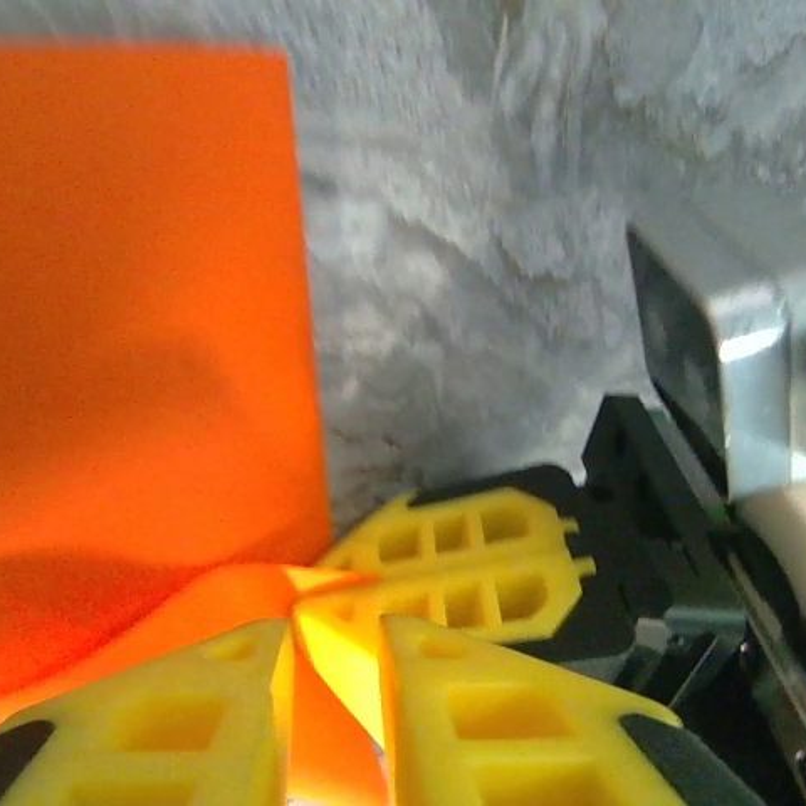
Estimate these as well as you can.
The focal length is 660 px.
You point straight at the paper at (47, 336) after moving five centimetres to the left and three centimetres up.
Looking down the gripper's axis, the fingertips are behind the paper at (47, 336) by four centimetres.
